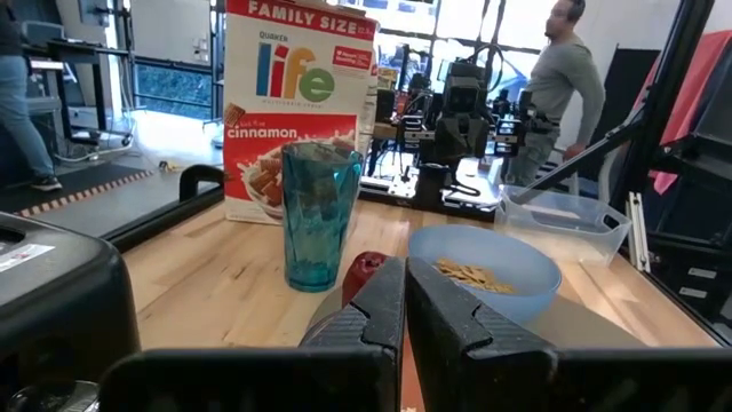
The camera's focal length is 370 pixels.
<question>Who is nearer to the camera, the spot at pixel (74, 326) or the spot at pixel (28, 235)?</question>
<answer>The spot at pixel (74, 326) is in front.</answer>
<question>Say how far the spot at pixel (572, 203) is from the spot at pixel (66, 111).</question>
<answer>Estimated: 428.4 centimeters.</answer>
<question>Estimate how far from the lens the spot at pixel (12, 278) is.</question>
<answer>Its depth is about 12.7 centimeters.</answer>
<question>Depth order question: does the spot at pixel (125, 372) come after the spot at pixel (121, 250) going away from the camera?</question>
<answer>No</answer>
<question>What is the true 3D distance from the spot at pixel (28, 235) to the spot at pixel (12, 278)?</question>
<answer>They're about 3.6 centimeters apart.</answer>
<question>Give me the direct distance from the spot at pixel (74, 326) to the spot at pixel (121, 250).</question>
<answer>~37.2 centimeters</answer>
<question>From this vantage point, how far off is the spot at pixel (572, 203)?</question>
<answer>Roughly 71.7 centimeters.</answer>
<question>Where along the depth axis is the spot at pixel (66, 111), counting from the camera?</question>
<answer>Looks like 340.6 centimeters.</answer>
